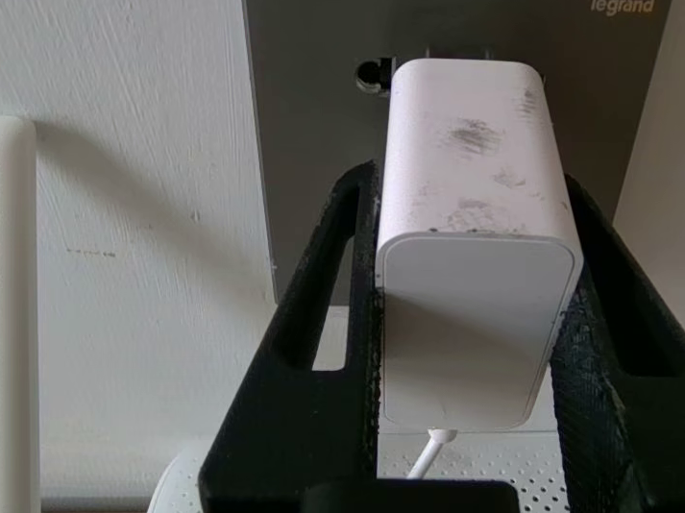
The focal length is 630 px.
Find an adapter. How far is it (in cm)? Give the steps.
Location: (475, 241)
Edges: (376, 260), (582, 260)
Size in pixels = 582 − 376 = 206 px
Actual size ≈ 3.1 cm
Distance from the camera = focal length × actual size / size in pixels = 630 × 3.1 / 206 = 9.5 cm
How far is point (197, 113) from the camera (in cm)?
14.7
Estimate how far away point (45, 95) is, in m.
0.14
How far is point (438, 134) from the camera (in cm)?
10.7
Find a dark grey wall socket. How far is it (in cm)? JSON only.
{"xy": [305, 99], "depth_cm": 13.6}
